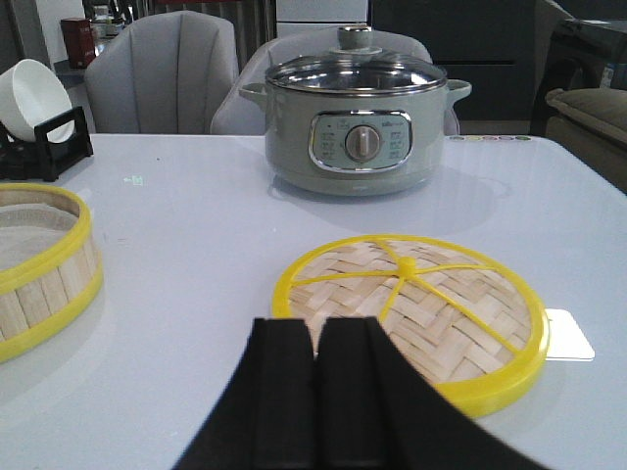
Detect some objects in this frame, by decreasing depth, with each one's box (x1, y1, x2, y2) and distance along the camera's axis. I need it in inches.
1. gray chair: [85, 11, 238, 134], 60.0 in
2. gray chair: [546, 88, 627, 194], 56.3 in
3. brown cushion: [546, 88, 627, 144], 54.9 in
4. gray chair: [211, 26, 458, 135], 37.6 in
5. white bowl: [0, 59, 74, 143], 27.8 in
6. green electric cooking pot: [239, 26, 471, 196], 21.5 in
7. white card: [546, 308, 595, 361], 15.0 in
8. yellow bamboo steamer basket: [0, 183, 103, 362], 14.9 in
9. yellow woven steamer lid: [272, 235, 549, 417], 13.9 in

